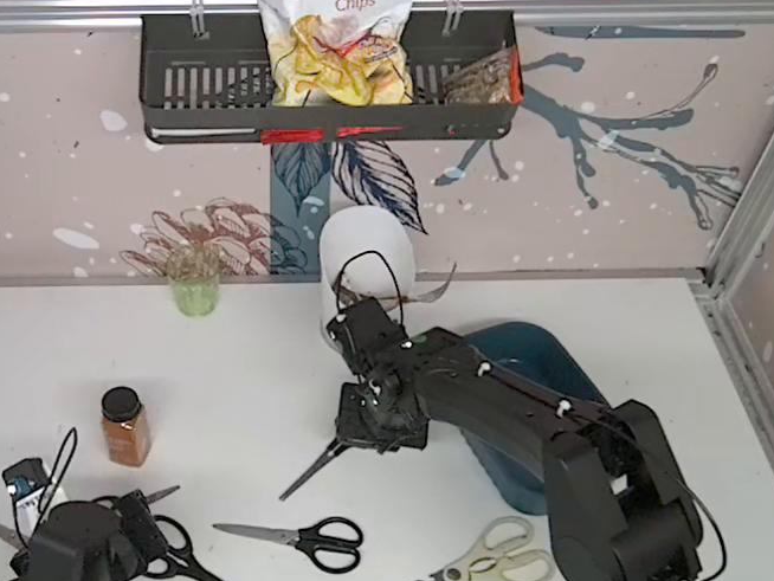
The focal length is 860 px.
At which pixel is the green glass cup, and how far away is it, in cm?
(197, 286), 112.9 cm
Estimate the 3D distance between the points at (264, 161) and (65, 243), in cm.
31.4
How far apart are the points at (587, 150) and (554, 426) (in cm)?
63.7
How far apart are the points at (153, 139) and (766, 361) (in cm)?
88.0
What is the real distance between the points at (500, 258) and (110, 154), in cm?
57.3
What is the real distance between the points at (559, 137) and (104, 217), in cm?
62.5
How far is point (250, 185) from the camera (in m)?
1.178
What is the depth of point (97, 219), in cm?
121.1
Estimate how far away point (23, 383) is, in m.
1.124
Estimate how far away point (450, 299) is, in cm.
101.9
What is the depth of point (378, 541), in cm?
96.6
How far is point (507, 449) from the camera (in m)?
0.681
